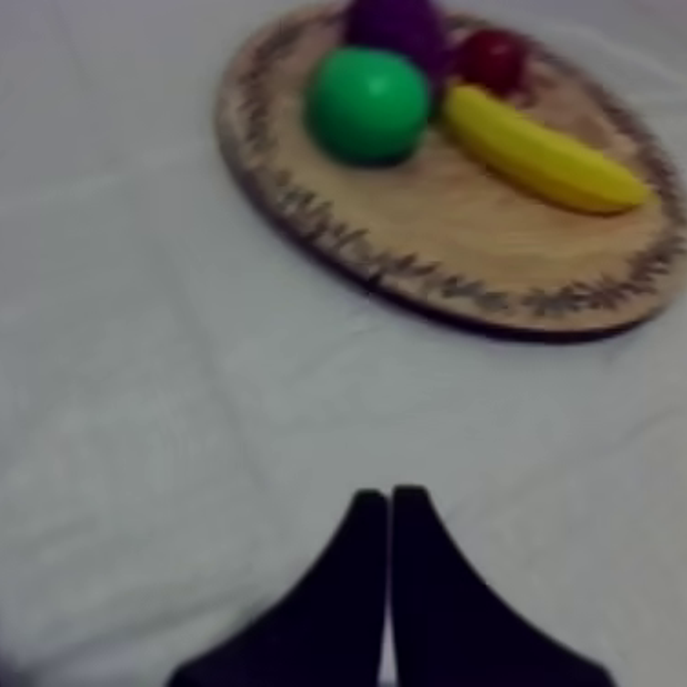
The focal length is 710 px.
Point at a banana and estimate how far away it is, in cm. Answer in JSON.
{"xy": [543, 156], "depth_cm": 38.9}
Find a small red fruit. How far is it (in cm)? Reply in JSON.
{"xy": [494, 59], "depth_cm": 43.0}
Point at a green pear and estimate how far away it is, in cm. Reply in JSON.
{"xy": [366, 105], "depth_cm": 35.0}
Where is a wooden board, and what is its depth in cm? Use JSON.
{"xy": [516, 256], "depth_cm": 37.2}
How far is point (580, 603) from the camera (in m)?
0.282
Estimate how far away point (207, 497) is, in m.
0.255
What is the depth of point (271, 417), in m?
0.282
